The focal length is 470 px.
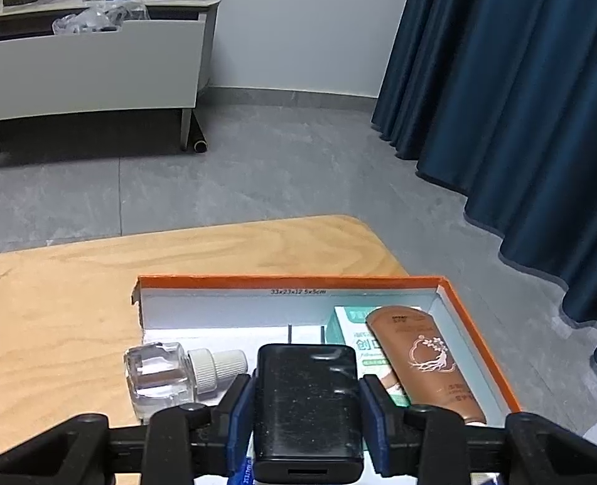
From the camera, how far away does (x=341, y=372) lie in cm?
14.5

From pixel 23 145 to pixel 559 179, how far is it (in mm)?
1487

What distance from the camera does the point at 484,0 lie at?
44.95 inches

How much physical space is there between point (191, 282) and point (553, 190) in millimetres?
1029

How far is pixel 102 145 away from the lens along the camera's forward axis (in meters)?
1.292

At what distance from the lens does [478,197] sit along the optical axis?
129.7cm

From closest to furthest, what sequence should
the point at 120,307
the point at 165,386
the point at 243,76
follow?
the point at 165,386 → the point at 120,307 → the point at 243,76

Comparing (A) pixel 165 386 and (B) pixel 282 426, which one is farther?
(A) pixel 165 386

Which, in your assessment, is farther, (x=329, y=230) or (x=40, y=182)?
(x=40, y=182)

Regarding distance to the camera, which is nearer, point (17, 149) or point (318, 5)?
point (17, 149)

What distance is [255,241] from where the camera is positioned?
429 mm

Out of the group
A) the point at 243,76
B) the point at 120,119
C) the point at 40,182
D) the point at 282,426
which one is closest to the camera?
the point at 282,426

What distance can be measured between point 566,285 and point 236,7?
1342mm

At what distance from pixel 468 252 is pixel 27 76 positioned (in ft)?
3.987

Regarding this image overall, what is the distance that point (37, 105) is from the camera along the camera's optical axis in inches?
39.29

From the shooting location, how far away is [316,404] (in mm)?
136

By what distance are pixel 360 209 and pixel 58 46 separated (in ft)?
2.912

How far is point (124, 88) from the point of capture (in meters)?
1.062

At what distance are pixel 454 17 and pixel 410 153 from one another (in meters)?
0.499

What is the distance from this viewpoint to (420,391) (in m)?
0.255

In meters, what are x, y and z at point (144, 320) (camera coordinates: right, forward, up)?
(-0.107, 0.310, -0.053)

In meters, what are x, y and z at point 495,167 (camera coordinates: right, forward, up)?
(0.550, 1.225, 0.219)

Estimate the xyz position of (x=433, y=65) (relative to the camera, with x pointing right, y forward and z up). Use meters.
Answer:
(0.426, 1.387, 0.573)
